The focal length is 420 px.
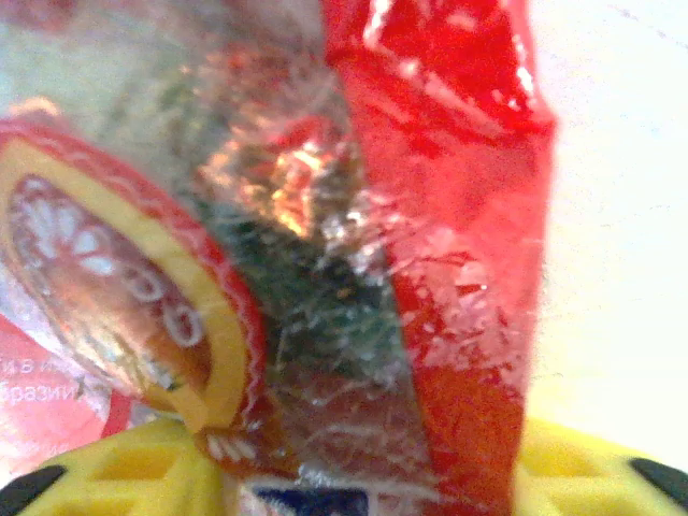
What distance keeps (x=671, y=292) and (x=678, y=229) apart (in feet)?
0.033

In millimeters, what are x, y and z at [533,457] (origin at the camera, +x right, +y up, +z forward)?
(32, -32, 68)

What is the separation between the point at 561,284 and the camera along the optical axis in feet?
0.237

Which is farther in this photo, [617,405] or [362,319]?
[617,405]

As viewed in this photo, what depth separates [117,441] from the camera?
0.069 meters

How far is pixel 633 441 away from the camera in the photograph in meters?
0.076

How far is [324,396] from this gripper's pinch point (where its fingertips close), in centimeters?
4.0

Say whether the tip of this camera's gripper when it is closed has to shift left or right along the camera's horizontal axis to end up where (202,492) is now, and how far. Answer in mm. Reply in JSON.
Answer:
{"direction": "left", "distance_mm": 20}

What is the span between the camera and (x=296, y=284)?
2.13 inches

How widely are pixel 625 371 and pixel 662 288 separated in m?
0.017

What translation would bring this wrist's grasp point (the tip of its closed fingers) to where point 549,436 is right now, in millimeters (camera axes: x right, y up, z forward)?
(34, 5, -23)

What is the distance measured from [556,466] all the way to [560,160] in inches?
1.90

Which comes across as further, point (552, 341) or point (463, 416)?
point (552, 341)

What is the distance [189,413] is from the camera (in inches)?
2.44

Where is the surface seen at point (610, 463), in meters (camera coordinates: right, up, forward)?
(0.040, -0.030, 0.061)

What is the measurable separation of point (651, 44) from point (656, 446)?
0.066 metres

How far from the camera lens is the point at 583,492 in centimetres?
5.6

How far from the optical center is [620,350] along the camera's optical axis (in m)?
0.071

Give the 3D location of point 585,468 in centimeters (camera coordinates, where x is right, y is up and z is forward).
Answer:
(3.6, -3.1, 6.2)

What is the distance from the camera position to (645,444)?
7.5 cm

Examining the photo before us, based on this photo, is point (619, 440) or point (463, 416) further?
point (619, 440)

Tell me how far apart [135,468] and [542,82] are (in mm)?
85

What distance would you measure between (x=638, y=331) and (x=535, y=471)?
0.093 feet

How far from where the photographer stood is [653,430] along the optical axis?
0.240ft
